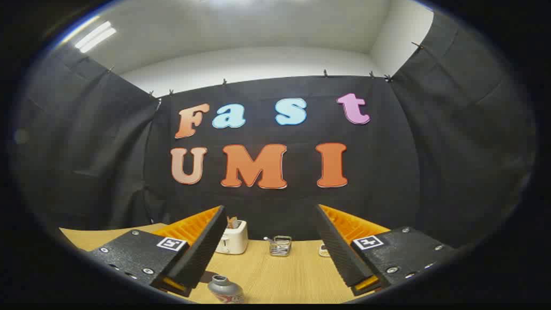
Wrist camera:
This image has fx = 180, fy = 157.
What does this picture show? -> It shows a fisheye view of a gripper over a wooden table, with black curtains and large colourful letters behind it.
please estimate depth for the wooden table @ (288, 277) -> 502 mm.
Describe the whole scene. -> A wooden table with a few small items on it, including a white toaster and a grey container, stands in front of black curtains. Colourful letters on the back curtain spell "Fast UMI". Two black and orange gripper fingers reach in from the lower left and right.
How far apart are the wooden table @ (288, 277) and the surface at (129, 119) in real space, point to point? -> 1501 mm.
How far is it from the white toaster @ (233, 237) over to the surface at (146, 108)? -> 1337 mm.
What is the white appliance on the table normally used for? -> It is normally used for toasting bread.
